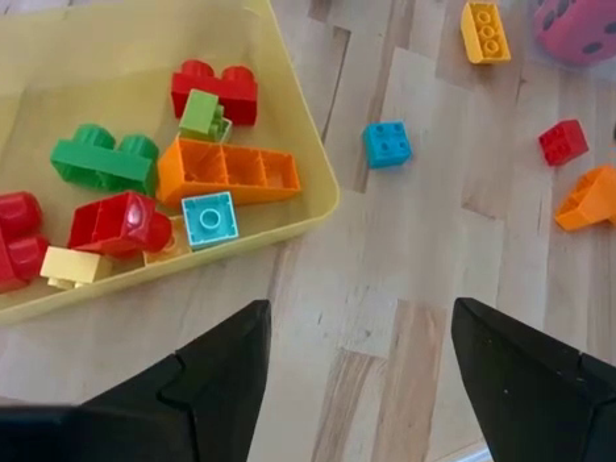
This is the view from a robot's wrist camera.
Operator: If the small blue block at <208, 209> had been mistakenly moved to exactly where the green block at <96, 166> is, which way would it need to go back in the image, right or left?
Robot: right
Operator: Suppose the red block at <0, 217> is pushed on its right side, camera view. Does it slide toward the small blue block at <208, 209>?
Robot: no
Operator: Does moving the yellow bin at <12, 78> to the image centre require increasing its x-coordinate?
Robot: yes
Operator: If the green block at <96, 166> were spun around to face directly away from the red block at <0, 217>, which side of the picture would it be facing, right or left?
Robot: right
